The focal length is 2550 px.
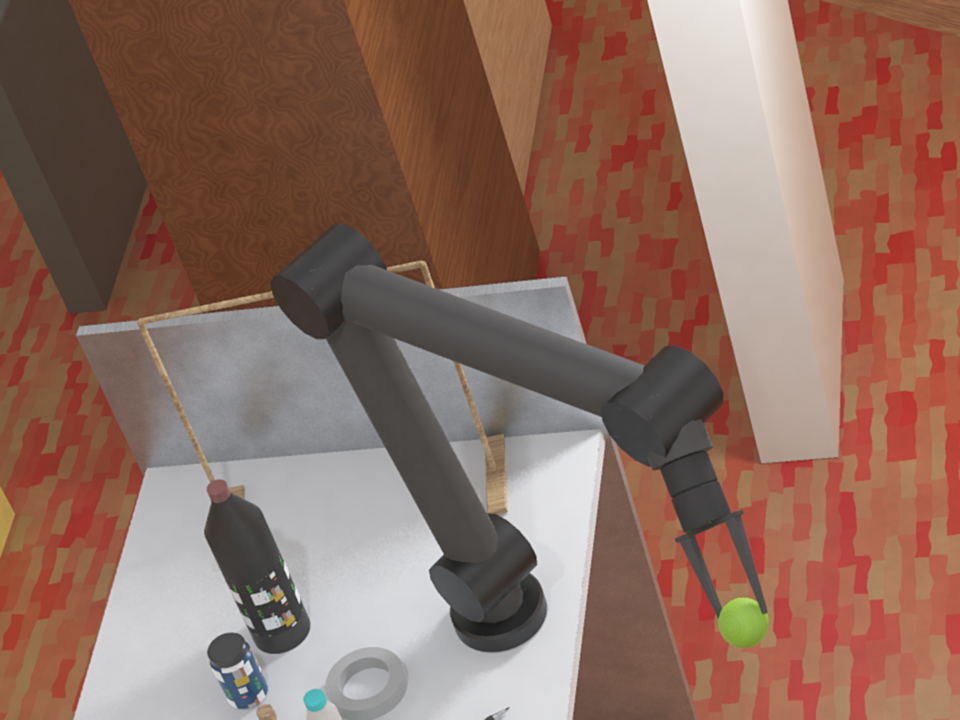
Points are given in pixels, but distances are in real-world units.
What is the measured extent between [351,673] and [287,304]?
0.614m

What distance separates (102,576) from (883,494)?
1543 millimetres

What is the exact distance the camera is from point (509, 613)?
360.8cm

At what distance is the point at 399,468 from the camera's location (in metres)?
3.467

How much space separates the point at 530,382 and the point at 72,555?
2.144 m

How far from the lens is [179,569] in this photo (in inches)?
153.32

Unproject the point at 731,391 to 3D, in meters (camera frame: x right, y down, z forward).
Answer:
(0.493, 0.062, 5.003)

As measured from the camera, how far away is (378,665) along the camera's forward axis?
3644 mm

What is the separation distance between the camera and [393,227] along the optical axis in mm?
4572

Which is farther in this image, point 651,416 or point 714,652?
point 714,652

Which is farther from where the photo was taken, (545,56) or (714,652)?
(545,56)

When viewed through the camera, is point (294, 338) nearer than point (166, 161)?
Yes

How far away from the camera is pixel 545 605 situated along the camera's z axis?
11.931 ft

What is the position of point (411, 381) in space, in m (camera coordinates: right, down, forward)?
(-0.091, 0.029, 3.406)

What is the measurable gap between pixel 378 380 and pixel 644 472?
5.272 ft

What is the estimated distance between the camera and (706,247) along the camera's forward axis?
532.9 cm

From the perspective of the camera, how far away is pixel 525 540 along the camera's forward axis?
3.569 m
